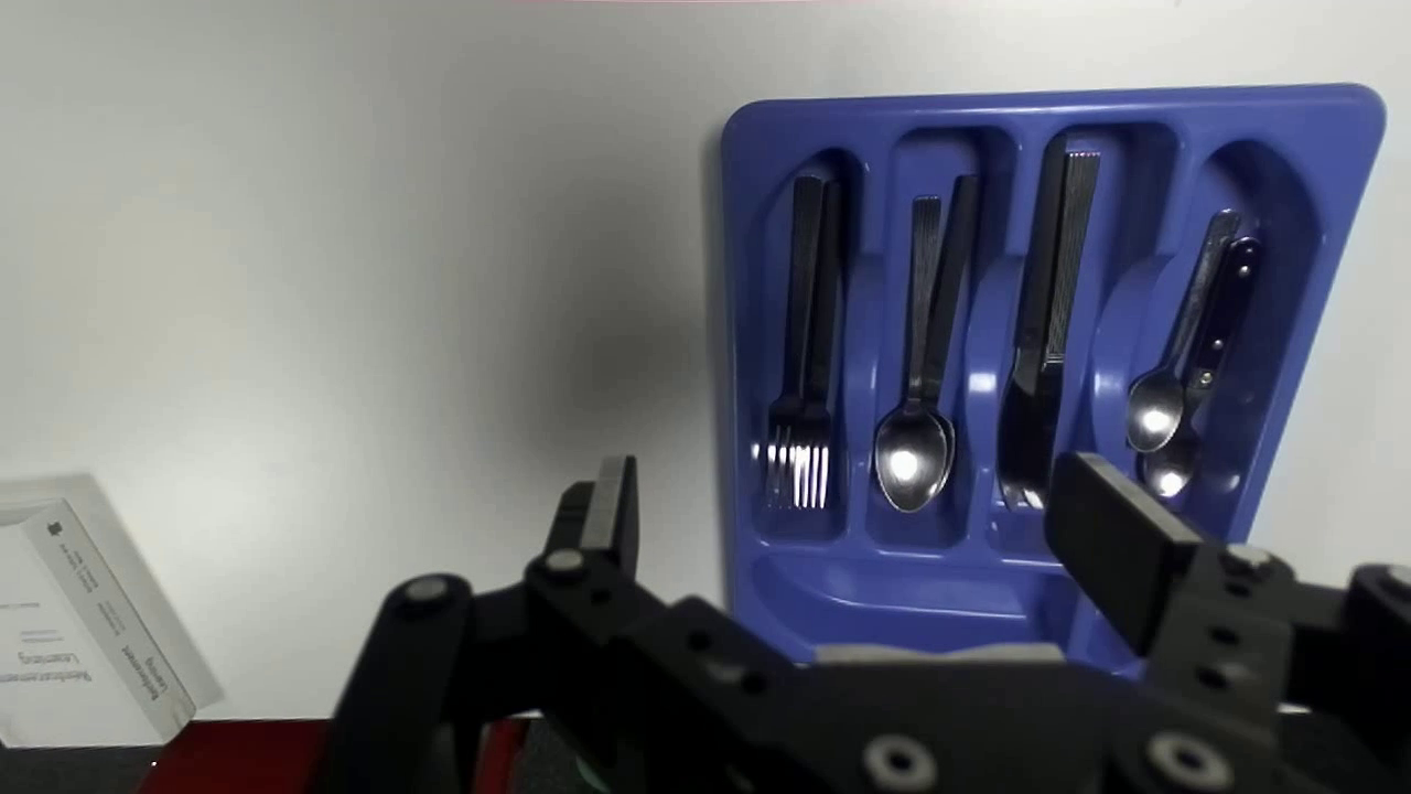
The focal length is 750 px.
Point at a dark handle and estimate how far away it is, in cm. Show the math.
Pixel: (962, 222)
Opposite edges: (925, 401), (972, 175)
Span in the image = √((972 − 925)² + (401 − 175)²) = 231 px
True span ≈ 12.7 cm
Distance = focal length × true span ÷ span in the image = 750 × 12.7 ÷ 231 = 41.2 cm
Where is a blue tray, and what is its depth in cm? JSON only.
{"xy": [933, 580], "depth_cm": 49.2}
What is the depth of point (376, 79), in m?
0.42
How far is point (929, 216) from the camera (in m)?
0.41
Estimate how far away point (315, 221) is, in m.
0.47
